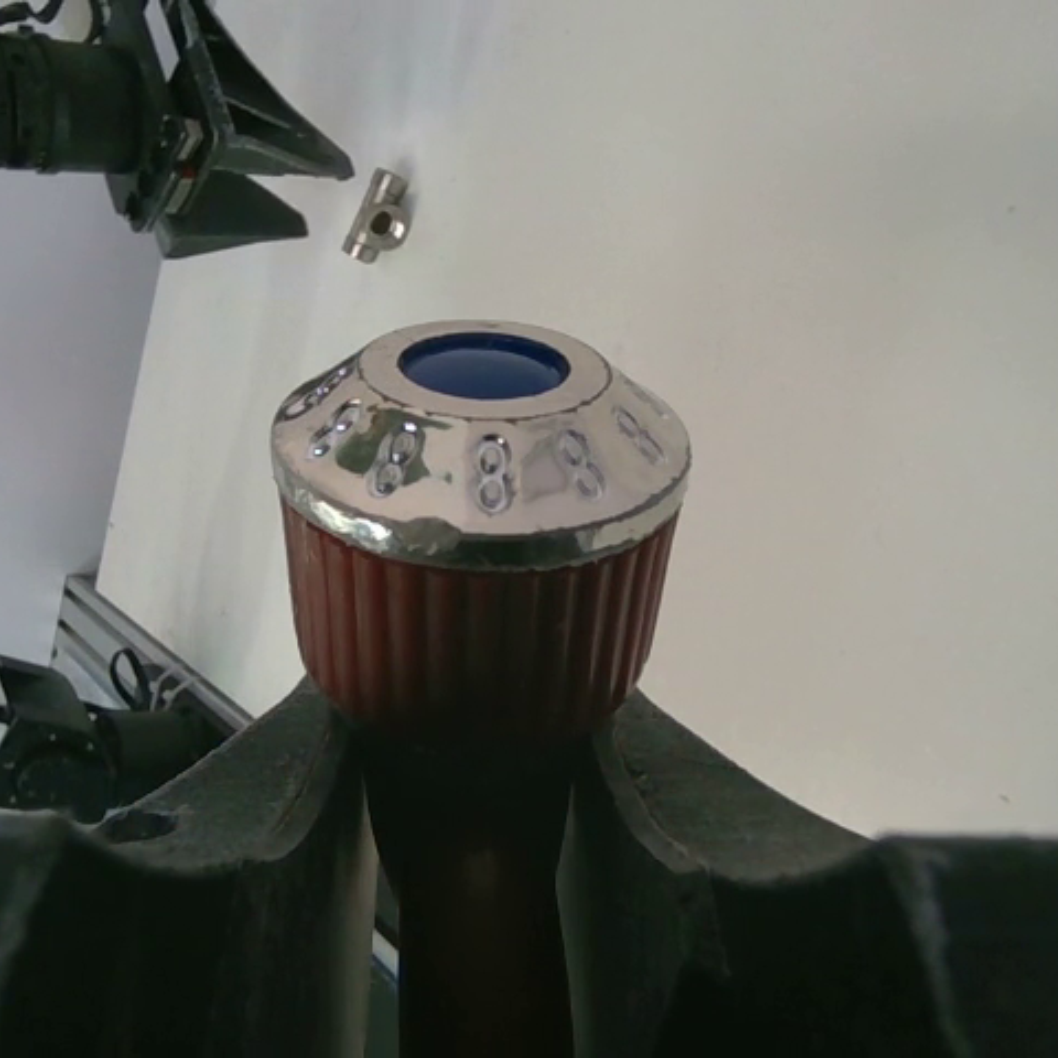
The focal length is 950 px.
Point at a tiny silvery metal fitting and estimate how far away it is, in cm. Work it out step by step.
Location: (380, 230)
Opposite edges: (366, 261), (400, 180)
Span in pixels = sqrt((400 - 366)^2 + (261 - 180)^2) = 88 px
True span: about 5.0 cm
Depth = focal length * true span / span in pixels = 950 * 5.0 / 88 = 54.0 cm
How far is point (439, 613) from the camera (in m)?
0.086
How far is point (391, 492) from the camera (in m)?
0.084
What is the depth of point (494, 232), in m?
0.483
